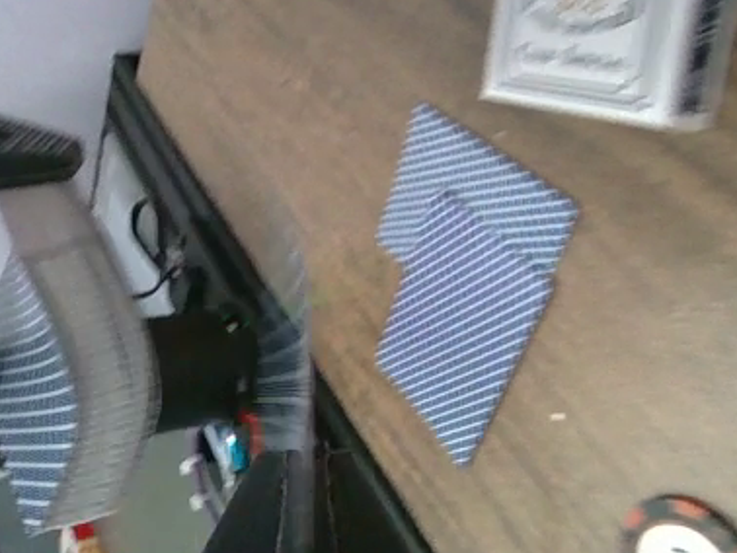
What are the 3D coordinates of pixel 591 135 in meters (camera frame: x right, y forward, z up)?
(0.066, 0.231, 0.043)

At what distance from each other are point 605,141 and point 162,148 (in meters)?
0.359

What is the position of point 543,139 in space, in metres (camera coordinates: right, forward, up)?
(0.055, 0.247, 0.044)

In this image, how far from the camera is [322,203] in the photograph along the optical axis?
1.165 ft

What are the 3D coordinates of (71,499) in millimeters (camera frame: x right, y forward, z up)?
(-56, 141, -42)

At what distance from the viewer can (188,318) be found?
40.3 cm

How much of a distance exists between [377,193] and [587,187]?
10.6cm

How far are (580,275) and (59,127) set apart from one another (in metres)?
0.508

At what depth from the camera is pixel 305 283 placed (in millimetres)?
358

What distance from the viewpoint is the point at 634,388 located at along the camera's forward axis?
0.229m

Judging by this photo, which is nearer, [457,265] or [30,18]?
[457,265]

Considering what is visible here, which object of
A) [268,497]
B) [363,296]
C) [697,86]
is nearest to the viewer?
[268,497]

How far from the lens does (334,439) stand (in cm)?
36.1

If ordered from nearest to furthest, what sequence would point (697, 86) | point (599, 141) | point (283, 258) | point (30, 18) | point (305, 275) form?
1. point (697, 86)
2. point (599, 141)
3. point (305, 275)
4. point (283, 258)
5. point (30, 18)

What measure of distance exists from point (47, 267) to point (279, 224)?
10.42 inches

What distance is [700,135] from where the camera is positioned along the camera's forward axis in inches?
8.04

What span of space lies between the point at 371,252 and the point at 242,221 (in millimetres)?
122

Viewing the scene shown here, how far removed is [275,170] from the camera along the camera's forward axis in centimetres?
39.0

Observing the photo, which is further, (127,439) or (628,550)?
(628,550)

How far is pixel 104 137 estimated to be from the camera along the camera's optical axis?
63.2cm

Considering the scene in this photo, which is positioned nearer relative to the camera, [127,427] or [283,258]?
[127,427]

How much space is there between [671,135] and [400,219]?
121 mm

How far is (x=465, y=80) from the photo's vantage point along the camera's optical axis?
272mm
